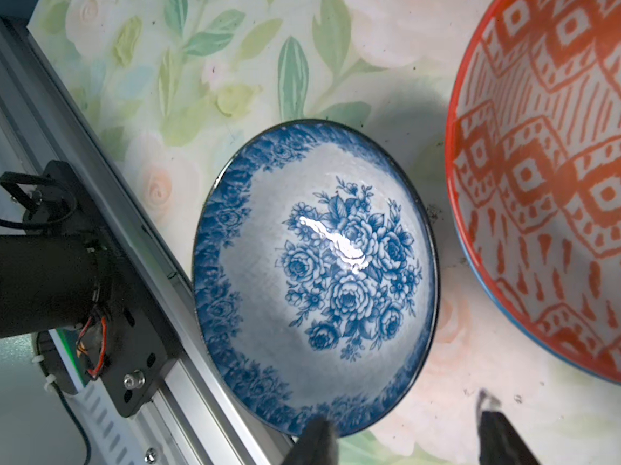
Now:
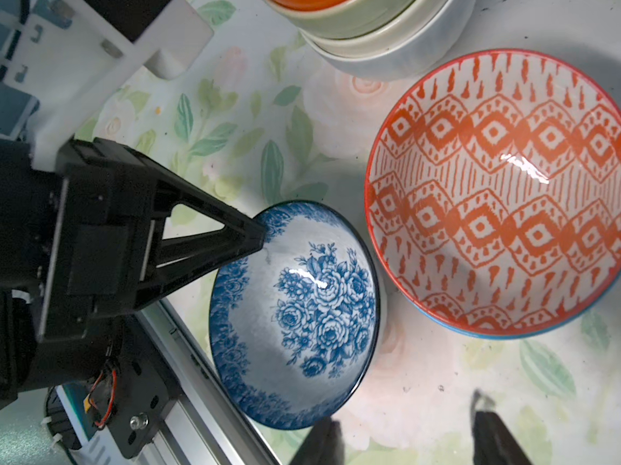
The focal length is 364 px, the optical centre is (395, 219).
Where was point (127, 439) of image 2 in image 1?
[123, 397]
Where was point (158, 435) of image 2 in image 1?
[157, 394]
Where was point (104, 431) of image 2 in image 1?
[98, 383]
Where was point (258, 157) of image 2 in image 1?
[274, 60]
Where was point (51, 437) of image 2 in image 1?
[44, 377]
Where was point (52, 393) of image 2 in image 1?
[40, 329]
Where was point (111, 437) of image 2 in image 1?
[106, 390]
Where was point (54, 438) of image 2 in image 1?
[48, 379]
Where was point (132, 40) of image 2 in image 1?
moved
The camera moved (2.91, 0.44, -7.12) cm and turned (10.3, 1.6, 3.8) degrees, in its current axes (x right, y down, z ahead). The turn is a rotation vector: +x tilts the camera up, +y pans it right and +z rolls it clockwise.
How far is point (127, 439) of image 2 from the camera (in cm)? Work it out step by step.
Same point in image 1: (123, 397)
Lens distortion: small, but non-square pixels can throw off triangulation
Depth ≈ 29.4 cm
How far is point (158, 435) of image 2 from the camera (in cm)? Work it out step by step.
Same point in image 1: (157, 394)
Lens distortion: small, but non-square pixels can throw off triangulation
Depth ≈ 29.5 cm
